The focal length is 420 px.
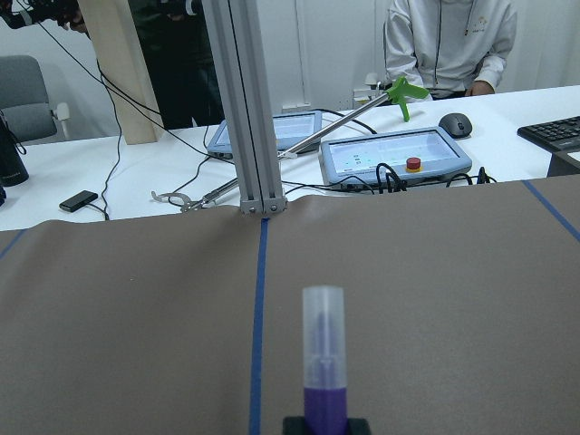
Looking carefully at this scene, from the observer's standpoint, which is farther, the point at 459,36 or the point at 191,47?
the point at 459,36

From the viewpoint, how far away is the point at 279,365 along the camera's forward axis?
40.7cm

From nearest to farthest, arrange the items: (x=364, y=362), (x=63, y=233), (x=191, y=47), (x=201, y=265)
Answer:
(x=364, y=362), (x=201, y=265), (x=63, y=233), (x=191, y=47)

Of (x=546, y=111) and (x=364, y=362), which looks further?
(x=546, y=111)

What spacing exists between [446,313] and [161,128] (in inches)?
41.98

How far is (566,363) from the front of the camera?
1.233 feet

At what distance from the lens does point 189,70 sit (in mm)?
1454

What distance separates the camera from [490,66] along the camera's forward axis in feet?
5.550

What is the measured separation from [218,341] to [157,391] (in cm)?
7.6

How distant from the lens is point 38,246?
0.635 meters

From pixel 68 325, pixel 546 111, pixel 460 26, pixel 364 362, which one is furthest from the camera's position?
pixel 460 26

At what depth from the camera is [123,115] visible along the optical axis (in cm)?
119.8

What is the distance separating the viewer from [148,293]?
1.699 ft

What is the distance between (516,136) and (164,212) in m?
0.845

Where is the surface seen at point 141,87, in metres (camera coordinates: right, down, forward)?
(-0.415, -0.360, 1.169)

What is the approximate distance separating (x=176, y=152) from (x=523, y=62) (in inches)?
76.04

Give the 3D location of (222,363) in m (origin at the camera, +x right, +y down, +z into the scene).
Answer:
(-0.067, 0.147, 0.417)

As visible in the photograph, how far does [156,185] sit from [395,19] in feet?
4.036

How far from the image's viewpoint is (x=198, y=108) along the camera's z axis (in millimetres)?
1533

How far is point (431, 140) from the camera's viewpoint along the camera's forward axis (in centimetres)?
97.5

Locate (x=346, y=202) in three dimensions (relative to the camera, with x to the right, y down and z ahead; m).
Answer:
(0.087, -0.021, 0.645)

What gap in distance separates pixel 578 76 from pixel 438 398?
233.8 centimetres

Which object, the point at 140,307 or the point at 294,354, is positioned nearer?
the point at 294,354
